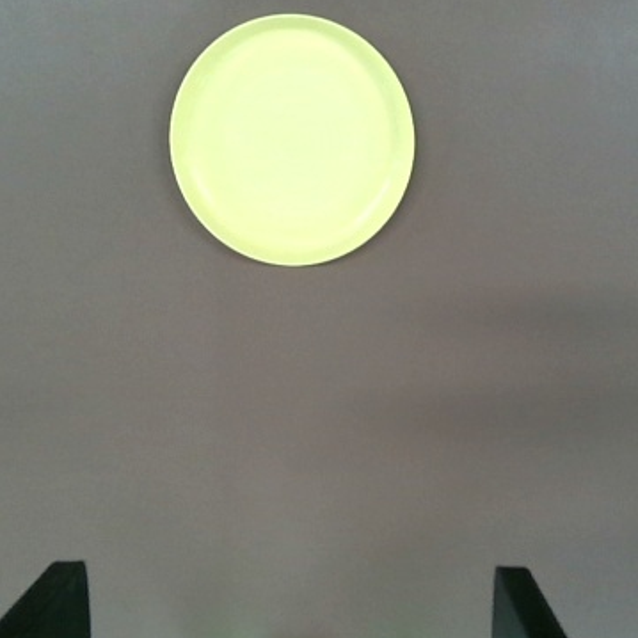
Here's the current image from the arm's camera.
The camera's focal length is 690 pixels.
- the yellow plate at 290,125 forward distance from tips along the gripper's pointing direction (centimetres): 38.6
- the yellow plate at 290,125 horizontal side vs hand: left
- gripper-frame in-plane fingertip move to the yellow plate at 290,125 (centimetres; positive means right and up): (-2.6, 17.6)
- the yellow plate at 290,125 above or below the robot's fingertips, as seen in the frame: above
